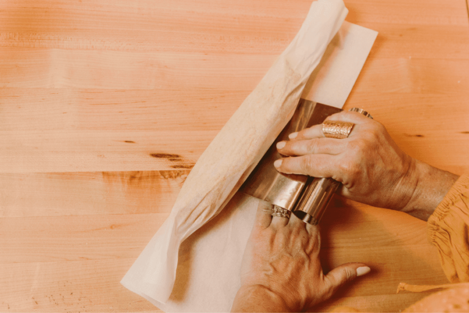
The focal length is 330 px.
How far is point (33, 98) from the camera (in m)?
0.378
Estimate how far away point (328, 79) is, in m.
0.406
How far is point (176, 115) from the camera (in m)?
0.387
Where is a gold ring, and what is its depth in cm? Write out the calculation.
Location: (337, 129)
Edge pixels: (322, 129), (351, 129)
Apparent size = 351 − 322 = 29 px
Actual size ≈ 3.0 cm
Distance from the camera = focal length × actual size ÷ apparent size = 330 × 3.0 ÷ 29 = 34.1 cm
